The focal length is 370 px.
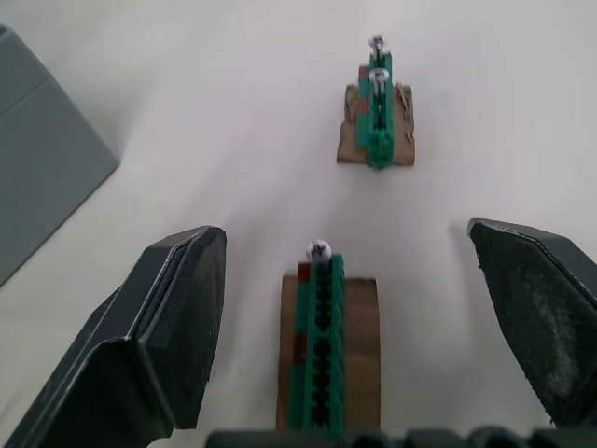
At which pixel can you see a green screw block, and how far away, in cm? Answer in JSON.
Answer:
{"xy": [323, 349], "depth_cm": 8.6}

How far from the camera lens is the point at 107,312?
0.198 ft

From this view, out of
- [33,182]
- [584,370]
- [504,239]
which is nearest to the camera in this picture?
[584,370]

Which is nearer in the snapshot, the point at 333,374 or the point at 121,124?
the point at 333,374

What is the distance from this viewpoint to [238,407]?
0.296 feet

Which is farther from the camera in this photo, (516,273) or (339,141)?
(339,141)

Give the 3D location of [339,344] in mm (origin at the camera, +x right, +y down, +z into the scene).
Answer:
(10, 29, 85)

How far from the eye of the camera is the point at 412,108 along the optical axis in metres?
0.13

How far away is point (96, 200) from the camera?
13.2cm

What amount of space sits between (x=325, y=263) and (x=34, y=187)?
0.310 feet

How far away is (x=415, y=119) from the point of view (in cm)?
13.8

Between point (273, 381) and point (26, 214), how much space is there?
3.69 inches

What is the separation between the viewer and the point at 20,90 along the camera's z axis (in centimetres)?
10.3

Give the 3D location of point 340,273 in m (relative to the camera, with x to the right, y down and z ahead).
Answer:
(0.012, 0.014, 0.095)

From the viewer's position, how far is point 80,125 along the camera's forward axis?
4.75 inches

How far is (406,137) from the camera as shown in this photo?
128mm

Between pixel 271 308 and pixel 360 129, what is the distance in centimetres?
6.7

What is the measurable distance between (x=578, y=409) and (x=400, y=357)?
38 mm
